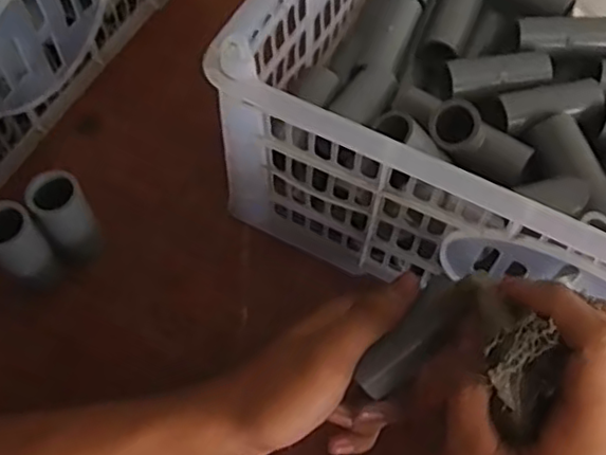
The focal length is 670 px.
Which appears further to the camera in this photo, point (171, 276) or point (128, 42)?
point (128, 42)

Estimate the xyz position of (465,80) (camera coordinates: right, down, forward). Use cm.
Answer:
(10.6, -9.5, 43.1)

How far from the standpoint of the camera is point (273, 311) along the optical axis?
16.44 inches

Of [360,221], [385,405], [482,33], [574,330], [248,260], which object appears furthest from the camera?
[482,33]

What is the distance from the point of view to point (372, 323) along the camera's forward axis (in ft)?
1.07

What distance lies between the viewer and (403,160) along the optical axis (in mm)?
308

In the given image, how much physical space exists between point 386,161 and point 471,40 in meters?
0.21

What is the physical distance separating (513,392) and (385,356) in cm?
7.6

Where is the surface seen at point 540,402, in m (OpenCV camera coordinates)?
(0.098, 0.072, 0.276)

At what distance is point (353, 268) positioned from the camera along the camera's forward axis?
1.412 feet

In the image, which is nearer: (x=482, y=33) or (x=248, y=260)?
(x=248, y=260)

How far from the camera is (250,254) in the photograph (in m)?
0.44

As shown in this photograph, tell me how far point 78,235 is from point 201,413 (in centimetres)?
13.1

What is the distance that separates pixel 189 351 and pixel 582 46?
1.054 ft

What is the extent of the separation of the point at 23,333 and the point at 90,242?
2.64 inches

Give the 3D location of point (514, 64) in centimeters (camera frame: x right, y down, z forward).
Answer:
(13.9, -10.8, 43.7)

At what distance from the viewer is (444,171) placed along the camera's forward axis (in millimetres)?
307

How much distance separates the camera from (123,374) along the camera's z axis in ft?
1.31

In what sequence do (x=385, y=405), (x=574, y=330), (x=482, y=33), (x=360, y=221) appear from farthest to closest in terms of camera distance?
(x=482, y=33) > (x=360, y=221) > (x=385, y=405) > (x=574, y=330)

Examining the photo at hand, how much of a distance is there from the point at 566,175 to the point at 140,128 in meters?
0.29

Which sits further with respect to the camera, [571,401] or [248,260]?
[248,260]

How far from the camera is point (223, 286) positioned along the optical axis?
1.398 ft

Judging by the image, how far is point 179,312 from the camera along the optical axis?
0.42 m
